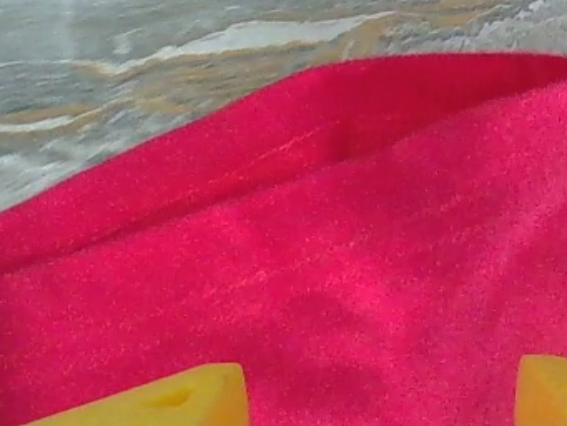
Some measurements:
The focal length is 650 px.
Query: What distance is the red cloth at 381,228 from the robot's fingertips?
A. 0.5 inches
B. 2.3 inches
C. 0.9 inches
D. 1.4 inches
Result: B.
